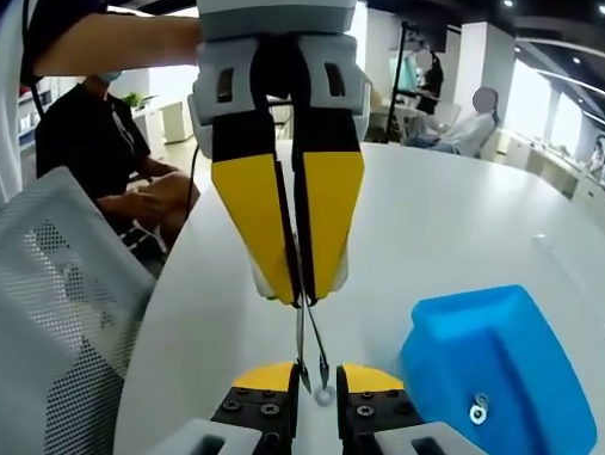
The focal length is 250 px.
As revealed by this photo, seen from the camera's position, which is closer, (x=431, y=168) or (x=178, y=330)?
(x=178, y=330)

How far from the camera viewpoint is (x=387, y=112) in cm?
189.5

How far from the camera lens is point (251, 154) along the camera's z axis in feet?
0.265

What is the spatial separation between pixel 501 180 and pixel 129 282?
2.712 ft

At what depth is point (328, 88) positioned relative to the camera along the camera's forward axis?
9.2cm

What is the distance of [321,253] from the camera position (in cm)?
7.6

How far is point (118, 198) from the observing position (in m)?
0.616

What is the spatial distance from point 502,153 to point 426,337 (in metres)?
4.578

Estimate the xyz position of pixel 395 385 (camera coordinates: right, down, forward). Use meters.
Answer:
(0.035, 0.059, 0.077)

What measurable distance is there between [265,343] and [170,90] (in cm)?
452.5

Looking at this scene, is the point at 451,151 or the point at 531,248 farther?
the point at 451,151

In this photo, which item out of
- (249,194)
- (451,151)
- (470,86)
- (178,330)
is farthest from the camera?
(470,86)

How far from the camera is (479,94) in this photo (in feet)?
5.129

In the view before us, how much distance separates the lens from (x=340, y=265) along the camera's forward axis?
78 millimetres

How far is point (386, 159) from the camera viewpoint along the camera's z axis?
22.04 inches

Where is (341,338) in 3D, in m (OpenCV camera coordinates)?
(0.030, 0.087, 0.182)

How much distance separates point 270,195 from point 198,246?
9.05 inches

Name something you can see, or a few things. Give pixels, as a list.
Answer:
- tweezers (302, 358)
